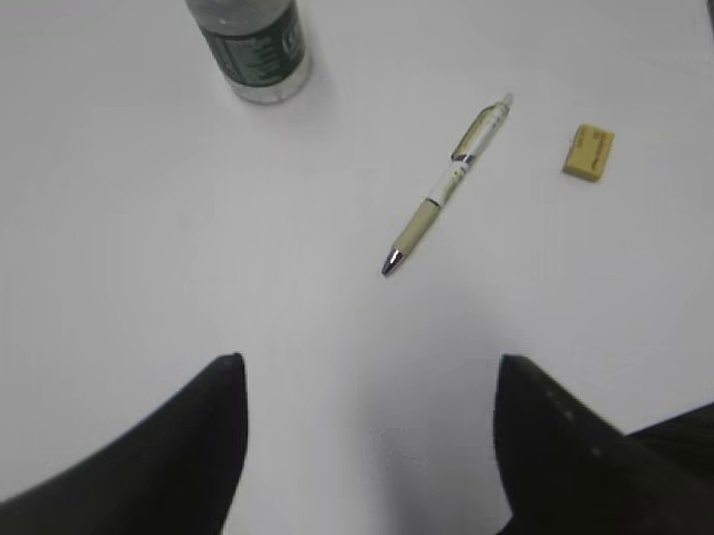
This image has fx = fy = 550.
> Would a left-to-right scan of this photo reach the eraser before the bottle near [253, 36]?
no
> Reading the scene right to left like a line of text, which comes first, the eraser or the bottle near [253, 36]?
the eraser
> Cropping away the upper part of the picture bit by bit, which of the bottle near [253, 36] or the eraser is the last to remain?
the eraser
